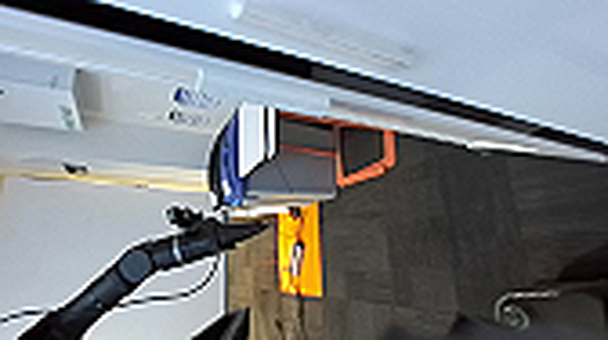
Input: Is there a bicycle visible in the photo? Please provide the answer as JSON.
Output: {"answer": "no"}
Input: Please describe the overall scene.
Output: The photo shows an indoor space seen at an unusual angle, with pale surfaces on the left and along the top, and a dark, patterned floor on the right. A black robotic arm extends from the lower left towards a flat orange-yellow item. Near the centre are blue, white and grey objects beside an orange-edged frame.
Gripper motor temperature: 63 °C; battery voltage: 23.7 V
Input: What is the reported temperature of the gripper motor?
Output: 63 °C
Input: Who's farther from the camera here, the table at (298, 164) or point (598, 276)?
Output: the table at (298, 164)
Input: Determine the additional camera distance of point (399, 273) over point (465, 229).
Output: 0.9 feet
Input: Does point (356, 251) sit beyond the 3 feet mark from the camera? True or false?
Output: true
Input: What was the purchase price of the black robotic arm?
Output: The photo cannot show its price.
Input: Tell me if point (367, 171) is nearer to the camera than 8.2 feet. True or false?
Output: true
